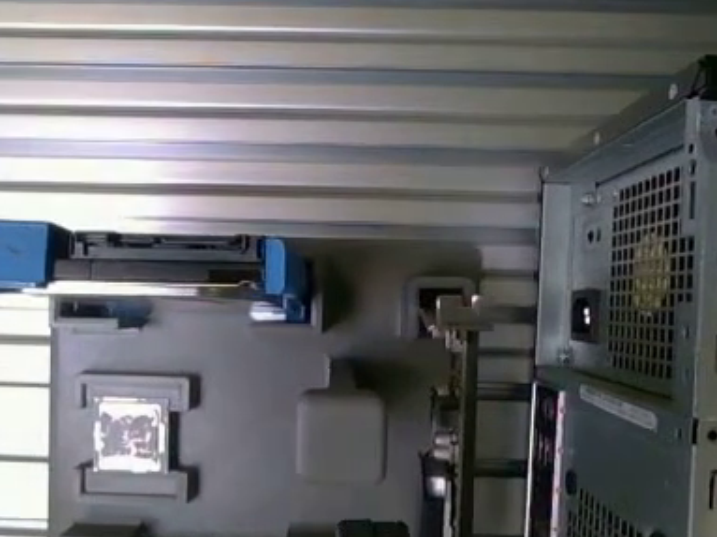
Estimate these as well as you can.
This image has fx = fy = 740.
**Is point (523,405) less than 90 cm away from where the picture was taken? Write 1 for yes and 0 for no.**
1

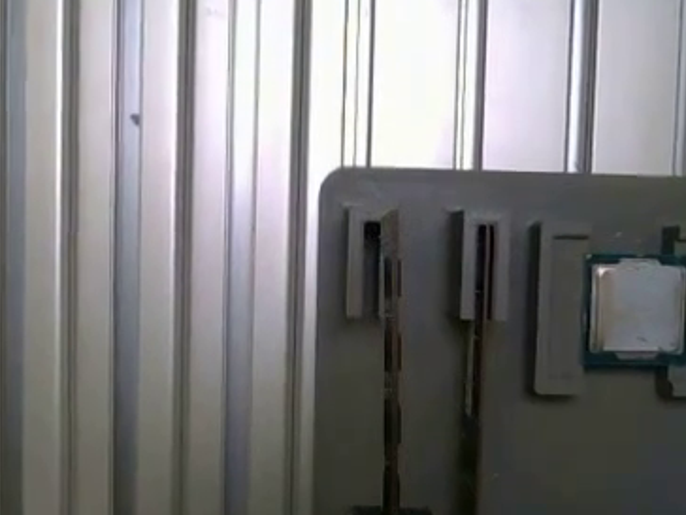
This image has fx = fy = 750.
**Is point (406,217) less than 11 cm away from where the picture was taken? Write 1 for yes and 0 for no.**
0

